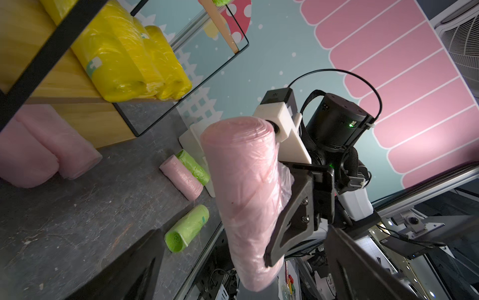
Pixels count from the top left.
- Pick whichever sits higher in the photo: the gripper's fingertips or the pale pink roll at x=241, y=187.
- the pale pink roll at x=241, y=187
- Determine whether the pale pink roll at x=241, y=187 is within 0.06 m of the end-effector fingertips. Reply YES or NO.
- YES
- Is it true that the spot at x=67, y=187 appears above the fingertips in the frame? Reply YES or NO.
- YES
